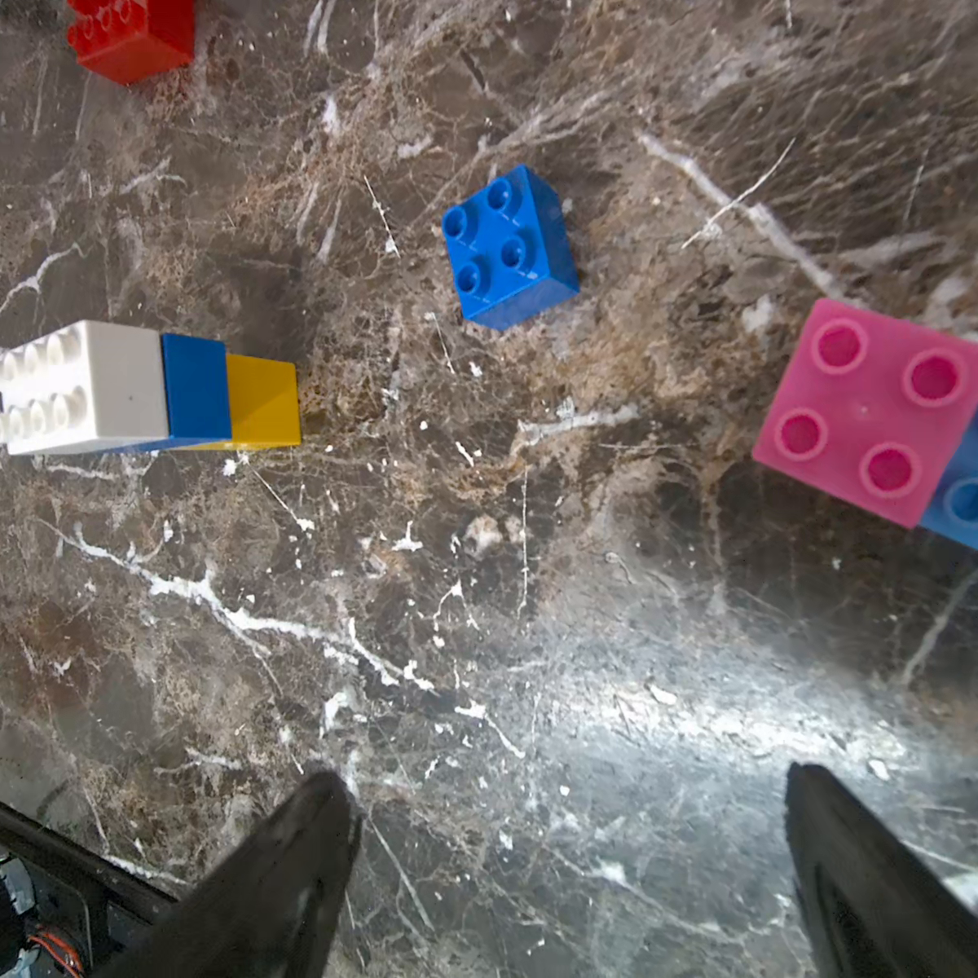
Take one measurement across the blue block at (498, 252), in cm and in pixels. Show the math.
Actual span ≈ 3.5 cm
Endpoints: (452, 269), (565, 229)
Apparent span = √((565 - 452)² + (269 - 229)²) = 120 px
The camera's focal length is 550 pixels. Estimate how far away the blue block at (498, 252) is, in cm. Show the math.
Distance from the camera = focal length × actual span / apparent span = 550 × 3.5 / 120 = 16.0 cm
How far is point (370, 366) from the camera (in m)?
0.212
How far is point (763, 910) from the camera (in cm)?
15.5
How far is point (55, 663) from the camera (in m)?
0.352
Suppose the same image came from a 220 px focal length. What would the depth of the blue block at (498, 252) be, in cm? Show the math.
Distance from the camera = focal length × actual span / apparent span = 220 × 3.5 / 120 = 6.4 cm
